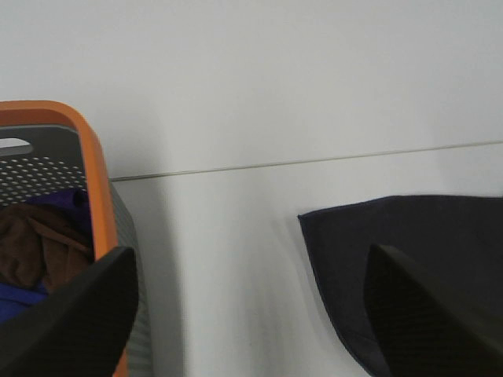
Seen from the wrist camera, the purple-blue cloth at pixel (71, 200) is offset from the fingertips by 19.7 cm to the left.
For the fingertips to be even with the purple-blue cloth at pixel (71, 200), the arm must advance 30.0 cm.
Along where the gripper points, the separation between its tips and the brown cloth at pixel (41, 245) is 25.4 cm.
The lateral offset of the brown cloth at pixel (41, 245) from the gripper fingertips is 21.3 cm to the left.
